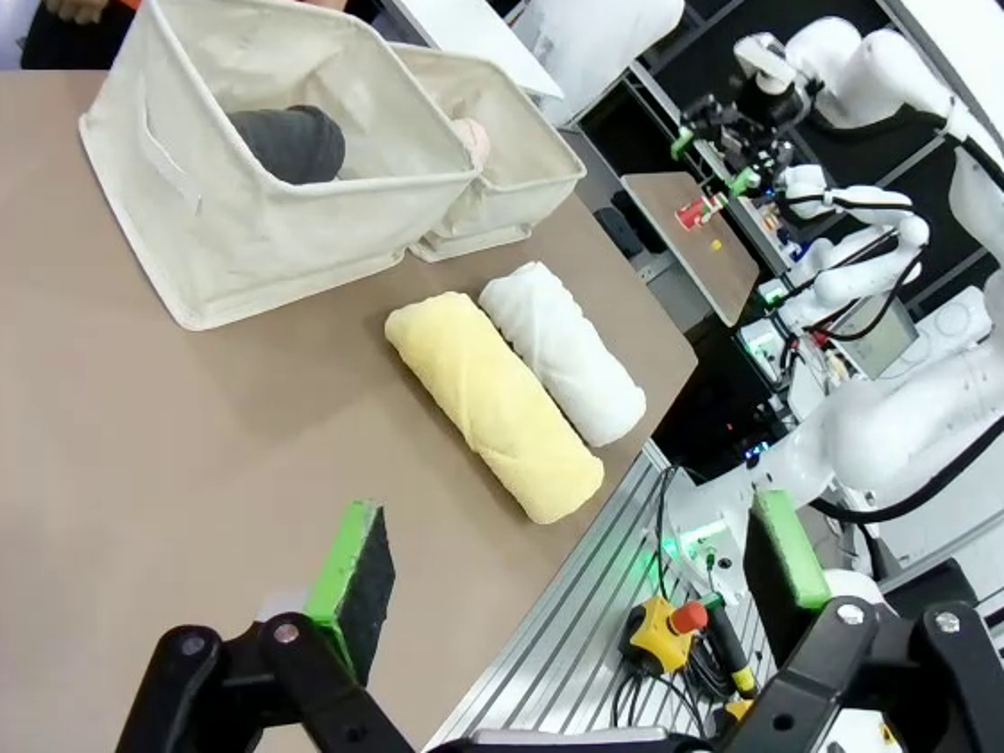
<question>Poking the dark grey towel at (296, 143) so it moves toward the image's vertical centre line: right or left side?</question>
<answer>left</answer>
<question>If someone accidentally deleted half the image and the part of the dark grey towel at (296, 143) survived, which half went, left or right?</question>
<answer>right</answer>
